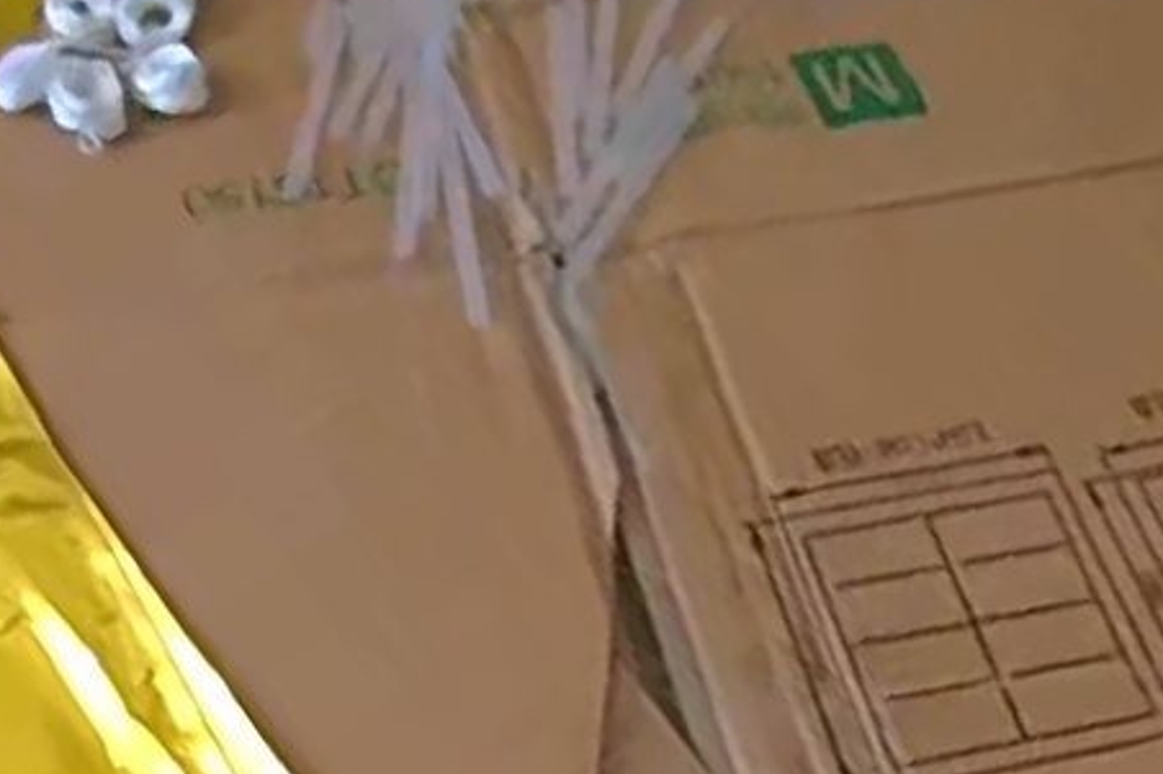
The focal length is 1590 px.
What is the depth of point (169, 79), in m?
0.453
